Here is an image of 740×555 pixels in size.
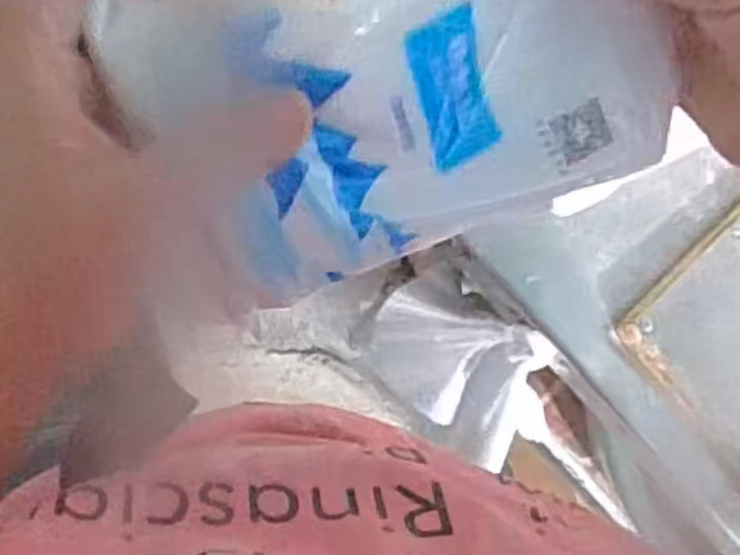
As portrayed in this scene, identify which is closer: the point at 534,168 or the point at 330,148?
the point at 330,148

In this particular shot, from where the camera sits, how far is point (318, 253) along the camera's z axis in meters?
0.271

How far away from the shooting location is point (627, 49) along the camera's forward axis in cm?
27.2

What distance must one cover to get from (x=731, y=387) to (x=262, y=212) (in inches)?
18.30

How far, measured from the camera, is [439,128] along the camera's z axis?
0.867 feet

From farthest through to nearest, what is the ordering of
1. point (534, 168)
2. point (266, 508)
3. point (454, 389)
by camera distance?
1. point (454, 389)
2. point (534, 168)
3. point (266, 508)

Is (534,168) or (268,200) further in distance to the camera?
(534,168)

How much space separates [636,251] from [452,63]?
1.351ft

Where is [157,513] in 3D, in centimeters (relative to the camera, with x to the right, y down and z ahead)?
(-6.1, 6.8, 23.9)

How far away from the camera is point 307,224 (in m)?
0.264

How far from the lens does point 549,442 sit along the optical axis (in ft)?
3.197

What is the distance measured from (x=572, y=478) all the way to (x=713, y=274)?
1.390 feet

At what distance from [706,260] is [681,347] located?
6.0 centimetres

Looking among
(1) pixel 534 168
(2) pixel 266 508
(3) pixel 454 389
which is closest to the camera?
(2) pixel 266 508

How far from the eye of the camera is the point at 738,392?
61.8 centimetres

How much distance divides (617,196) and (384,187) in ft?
1.304

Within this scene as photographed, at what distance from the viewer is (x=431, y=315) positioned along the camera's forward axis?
26.65 inches

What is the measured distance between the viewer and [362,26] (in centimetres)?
23.2

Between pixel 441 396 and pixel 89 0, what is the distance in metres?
0.498

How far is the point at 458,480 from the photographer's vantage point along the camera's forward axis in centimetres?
26.7

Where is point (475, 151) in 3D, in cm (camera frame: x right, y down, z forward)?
(3.1, -3.6, 27.5)

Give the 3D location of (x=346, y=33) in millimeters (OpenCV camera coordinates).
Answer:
(-7, -61, 231)
